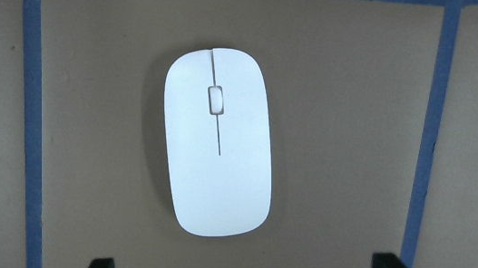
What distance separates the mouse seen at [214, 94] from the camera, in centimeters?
It's 22.9 centimeters away.

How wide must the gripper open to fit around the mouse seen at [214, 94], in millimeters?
Around 57 millimeters across.

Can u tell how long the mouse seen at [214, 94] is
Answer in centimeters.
Maybe 11.1 centimeters.

